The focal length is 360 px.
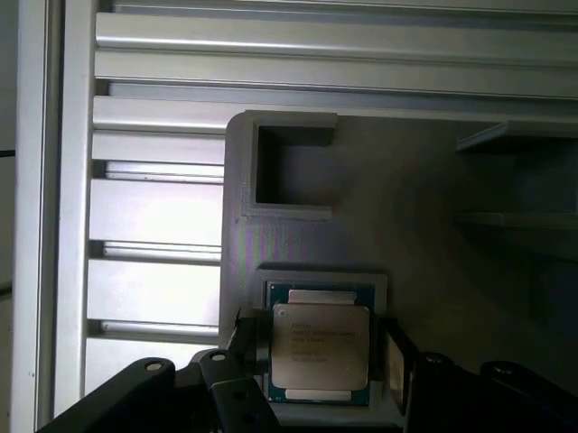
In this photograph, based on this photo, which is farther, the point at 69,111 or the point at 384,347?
the point at 69,111

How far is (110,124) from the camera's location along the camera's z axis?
0.567 ft

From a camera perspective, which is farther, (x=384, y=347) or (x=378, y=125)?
(x=378, y=125)

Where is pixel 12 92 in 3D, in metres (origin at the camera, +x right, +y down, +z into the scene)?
(-0.138, -0.064, 0.175)

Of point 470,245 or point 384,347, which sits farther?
point 470,245

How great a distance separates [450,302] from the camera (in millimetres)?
167

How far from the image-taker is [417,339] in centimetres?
16.8

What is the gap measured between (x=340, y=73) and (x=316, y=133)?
0.167ft

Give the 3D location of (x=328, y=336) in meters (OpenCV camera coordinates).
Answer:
(0.017, 0.050, 0.155)

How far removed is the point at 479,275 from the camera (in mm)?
166

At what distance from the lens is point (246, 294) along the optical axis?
16.6cm

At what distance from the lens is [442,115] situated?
17.0cm

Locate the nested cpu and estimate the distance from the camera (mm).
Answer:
(322, 348), 155 mm

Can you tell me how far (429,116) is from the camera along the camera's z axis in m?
0.170

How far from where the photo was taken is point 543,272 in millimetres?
156

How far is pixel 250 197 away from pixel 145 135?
7.8cm

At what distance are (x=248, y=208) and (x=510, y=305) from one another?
0.132 metres

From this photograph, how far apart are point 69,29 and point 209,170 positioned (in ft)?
0.315
